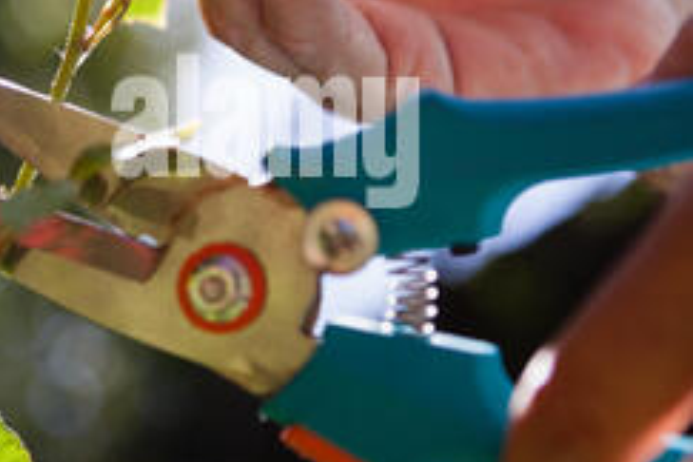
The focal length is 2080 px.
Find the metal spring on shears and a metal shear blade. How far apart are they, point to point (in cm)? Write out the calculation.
Metal spring on shears: pixel (412, 292), depth ≈ 45.1 cm
Metal shear blade: pixel (132, 280), depth ≈ 44.5 cm
Difference in the image plane ≈ 6.0 cm
Depth difference = 45.1 - 44.5 = 0.6 cm
Straight-line distance = √(difference in the image plane² + depth difference²) = √(6.0² + 0.6²) = 6.0 cm
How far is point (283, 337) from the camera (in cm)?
44.3
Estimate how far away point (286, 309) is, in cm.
44.6
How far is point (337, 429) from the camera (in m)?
0.433
